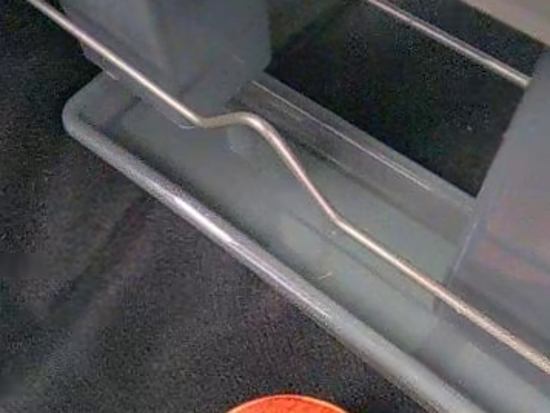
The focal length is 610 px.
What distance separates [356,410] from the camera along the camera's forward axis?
0.192 meters

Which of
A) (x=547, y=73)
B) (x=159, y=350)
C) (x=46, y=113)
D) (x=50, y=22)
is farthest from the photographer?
(x=50, y=22)

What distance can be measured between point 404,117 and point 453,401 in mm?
118

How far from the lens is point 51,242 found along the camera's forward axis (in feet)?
0.752

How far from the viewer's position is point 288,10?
277mm

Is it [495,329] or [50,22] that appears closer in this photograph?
[495,329]

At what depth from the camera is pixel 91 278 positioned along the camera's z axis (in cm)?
22.1

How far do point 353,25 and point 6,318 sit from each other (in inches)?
7.36

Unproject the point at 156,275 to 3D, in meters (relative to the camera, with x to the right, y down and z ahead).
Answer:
(-0.044, 0.025, 0.221)

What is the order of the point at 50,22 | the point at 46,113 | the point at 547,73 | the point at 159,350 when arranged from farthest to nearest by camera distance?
the point at 50,22 → the point at 46,113 → the point at 159,350 → the point at 547,73

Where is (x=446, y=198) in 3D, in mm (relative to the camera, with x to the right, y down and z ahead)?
(58, -3, 211)

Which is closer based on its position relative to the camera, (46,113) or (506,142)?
(506,142)

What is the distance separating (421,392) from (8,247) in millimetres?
159

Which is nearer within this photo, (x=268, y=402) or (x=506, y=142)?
(x=506, y=142)

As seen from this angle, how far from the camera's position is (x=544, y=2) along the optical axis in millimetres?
73

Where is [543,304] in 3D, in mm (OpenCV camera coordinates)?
(59, 22, 135)

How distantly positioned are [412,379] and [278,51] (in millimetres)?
153

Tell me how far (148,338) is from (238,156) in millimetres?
76

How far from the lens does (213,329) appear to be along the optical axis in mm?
209

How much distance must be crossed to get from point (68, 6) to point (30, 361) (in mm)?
121

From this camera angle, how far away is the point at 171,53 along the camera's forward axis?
18.0 centimetres

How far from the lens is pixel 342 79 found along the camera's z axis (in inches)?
10.24

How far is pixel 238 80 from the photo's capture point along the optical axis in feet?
0.687
